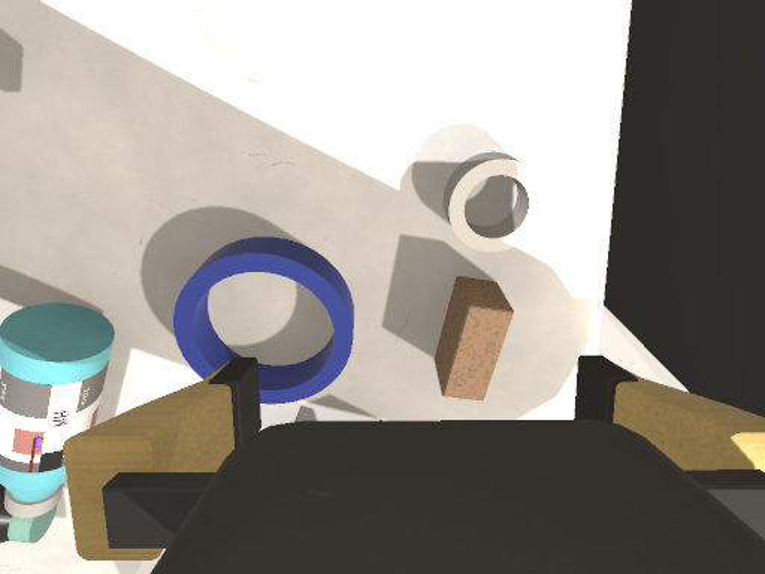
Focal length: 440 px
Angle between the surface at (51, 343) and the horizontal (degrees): 90
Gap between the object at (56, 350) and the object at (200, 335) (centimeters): 3.6
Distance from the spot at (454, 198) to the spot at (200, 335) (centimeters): 15.8
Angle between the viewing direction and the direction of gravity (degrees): 26
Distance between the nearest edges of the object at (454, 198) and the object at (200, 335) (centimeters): 6.7
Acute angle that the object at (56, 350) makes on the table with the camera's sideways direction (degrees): 66
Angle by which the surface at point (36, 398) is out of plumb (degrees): 77
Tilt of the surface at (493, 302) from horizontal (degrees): 89
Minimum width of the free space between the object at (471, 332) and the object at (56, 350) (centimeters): 18.4
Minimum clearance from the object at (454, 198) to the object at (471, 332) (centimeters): 2.3
